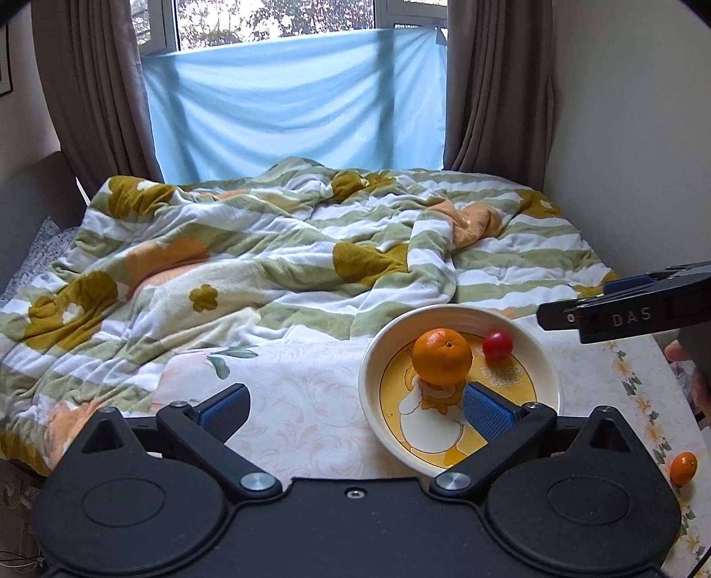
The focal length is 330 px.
straight-line distance the point at (346, 457) to the point at (425, 74) (cm): 143.5
sensor-to-point at (315, 188) distance (cm): 100.2
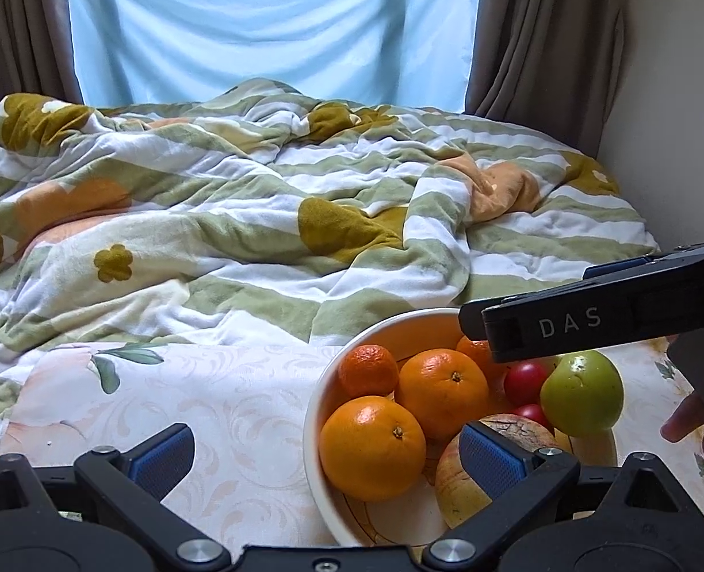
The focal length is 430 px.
straight-line distance the point at (187, 241) to the point at (161, 312) (cm): 12.4
sensor-to-point at (341, 194) distance (cm): 78.9
